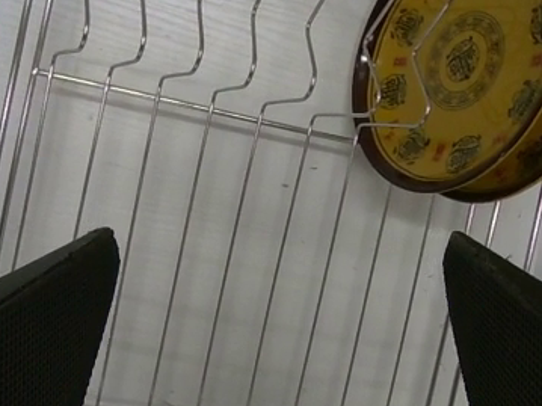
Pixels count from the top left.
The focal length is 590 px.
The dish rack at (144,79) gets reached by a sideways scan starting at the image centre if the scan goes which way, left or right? Left.
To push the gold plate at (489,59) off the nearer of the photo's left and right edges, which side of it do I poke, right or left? Left.
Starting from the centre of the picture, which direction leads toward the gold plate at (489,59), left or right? Right.
